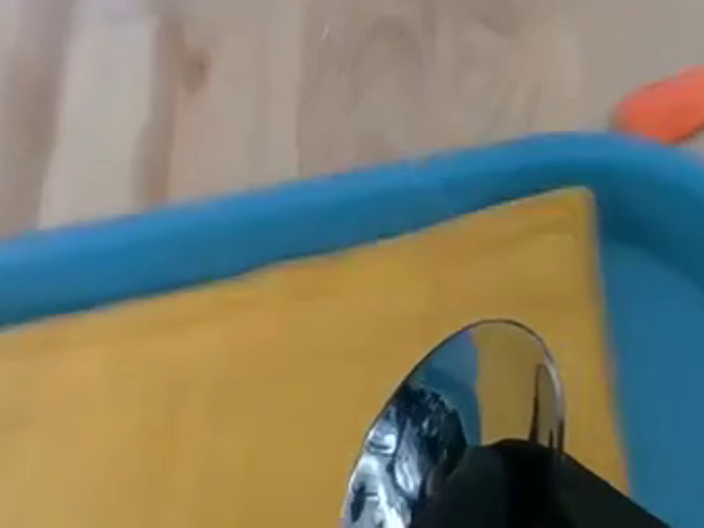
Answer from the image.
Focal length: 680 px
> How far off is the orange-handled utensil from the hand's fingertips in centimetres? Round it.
Estimated at 14 centimetres.
